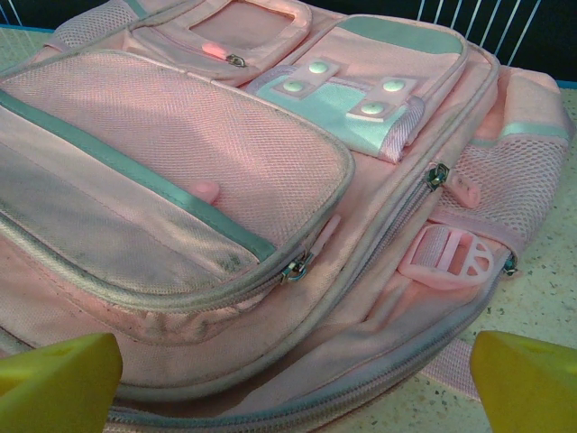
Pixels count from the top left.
- From the TCP, which is closer: the bag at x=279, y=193 or the strap at x=449, y=369? Reply in plain English.
- When the bag and the strap at x=449, y=369 are compared by distance to the fingertips, the closer is the bag.
